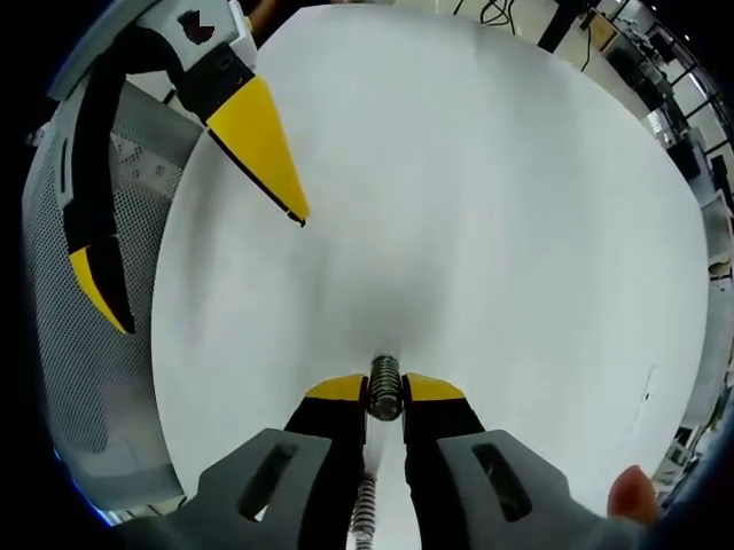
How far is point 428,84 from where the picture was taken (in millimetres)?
157

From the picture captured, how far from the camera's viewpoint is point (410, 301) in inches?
5.47

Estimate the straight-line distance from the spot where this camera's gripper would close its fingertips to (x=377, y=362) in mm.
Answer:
13

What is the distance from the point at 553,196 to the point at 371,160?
143 mm

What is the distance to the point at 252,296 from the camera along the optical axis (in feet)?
0.455

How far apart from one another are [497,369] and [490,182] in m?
0.125

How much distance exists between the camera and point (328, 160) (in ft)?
0.485

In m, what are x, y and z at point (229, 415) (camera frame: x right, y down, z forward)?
(-0.104, 0.102, 0.129)

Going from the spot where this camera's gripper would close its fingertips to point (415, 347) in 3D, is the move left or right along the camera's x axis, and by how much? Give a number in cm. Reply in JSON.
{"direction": "right", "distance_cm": 1.9}

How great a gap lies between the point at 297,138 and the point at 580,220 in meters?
0.233

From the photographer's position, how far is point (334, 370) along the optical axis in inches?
5.29

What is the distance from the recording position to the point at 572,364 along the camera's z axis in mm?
134

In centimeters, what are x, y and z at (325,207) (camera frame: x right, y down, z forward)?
(-3.1, -4.0, 14.5)

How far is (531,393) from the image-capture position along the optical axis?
13.2 centimetres

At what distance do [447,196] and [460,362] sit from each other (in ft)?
0.342

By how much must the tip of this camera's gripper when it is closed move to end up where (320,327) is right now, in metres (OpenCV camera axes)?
(-0.036, -0.030, 0.012)

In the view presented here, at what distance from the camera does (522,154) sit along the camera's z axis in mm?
151

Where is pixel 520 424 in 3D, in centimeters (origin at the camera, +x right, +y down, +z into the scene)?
(10.5, 11.1, 13.0)

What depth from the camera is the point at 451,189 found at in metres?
0.147

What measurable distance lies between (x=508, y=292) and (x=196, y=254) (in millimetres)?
215

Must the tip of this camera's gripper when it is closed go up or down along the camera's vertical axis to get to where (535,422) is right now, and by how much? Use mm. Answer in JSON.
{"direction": "down", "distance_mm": 52}

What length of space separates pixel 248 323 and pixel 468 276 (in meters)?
0.140
